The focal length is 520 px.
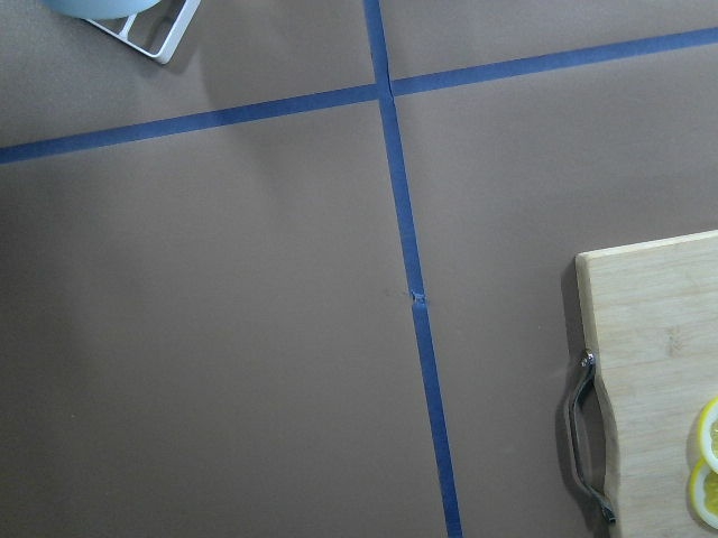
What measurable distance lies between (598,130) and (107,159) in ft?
1.04

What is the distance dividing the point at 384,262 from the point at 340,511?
0.568 feet

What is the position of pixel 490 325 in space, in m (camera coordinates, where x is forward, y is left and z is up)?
(0.344, -0.087, -0.036)

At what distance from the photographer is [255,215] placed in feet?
1.11

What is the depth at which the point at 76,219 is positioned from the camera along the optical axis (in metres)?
0.34

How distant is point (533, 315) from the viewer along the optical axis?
344 millimetres

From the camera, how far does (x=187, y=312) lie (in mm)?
343

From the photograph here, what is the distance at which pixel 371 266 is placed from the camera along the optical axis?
34.1cm

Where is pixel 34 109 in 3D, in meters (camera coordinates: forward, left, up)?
(0.332, 0.208, 0.104)

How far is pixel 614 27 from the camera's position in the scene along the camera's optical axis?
1.077ft

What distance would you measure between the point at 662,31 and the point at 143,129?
1.103 feet

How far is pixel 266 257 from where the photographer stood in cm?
34.1

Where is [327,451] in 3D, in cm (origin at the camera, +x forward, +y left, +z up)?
(35.2, 2.2, -12.2)

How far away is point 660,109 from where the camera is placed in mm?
332

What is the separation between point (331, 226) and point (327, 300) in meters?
0.05

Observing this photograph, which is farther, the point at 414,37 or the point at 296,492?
the point at 296,492

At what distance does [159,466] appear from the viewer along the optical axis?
352mm

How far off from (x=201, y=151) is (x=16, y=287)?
5.99 inches

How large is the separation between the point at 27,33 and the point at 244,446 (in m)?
0.30
